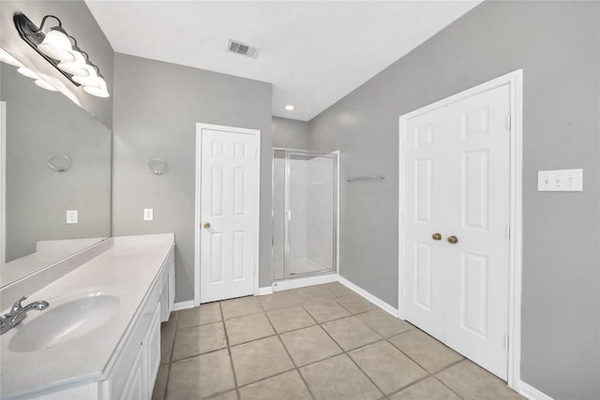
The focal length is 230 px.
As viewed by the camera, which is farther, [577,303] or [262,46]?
[262,46]

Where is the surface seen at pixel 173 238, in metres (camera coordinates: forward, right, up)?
(2.47, -1.35, -0.41)

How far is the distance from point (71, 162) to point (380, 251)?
2838 mm

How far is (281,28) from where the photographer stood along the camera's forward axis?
197 cm

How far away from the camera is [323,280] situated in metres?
3.32

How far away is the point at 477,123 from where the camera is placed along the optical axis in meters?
1.69

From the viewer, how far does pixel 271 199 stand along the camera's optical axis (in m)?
2.92

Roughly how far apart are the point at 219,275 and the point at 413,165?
2.43m

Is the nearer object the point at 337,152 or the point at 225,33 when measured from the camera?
the point at 225,33

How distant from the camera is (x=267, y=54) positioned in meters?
2.33

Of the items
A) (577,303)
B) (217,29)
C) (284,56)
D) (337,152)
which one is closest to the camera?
(577,303)

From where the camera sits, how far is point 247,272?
2826 millimetres

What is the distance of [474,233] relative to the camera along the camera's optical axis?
1718mm

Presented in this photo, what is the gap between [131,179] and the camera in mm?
2336

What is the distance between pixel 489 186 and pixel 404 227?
0.83m

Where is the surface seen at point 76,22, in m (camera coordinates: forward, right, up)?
(1.66, -1.62, 1.29)

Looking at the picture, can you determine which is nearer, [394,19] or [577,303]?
[577,303]

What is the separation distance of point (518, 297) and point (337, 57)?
2.49 m

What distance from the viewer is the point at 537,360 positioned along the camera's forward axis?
1.39 meters

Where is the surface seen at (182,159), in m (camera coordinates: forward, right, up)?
(2.52, -1.29, 0.44)

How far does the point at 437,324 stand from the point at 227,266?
2.20 metres

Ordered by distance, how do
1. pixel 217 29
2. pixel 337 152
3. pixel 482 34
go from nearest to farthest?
pixel 482 34 → pixel 217 29 → pixel 337 152

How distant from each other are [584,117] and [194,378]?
2804mm
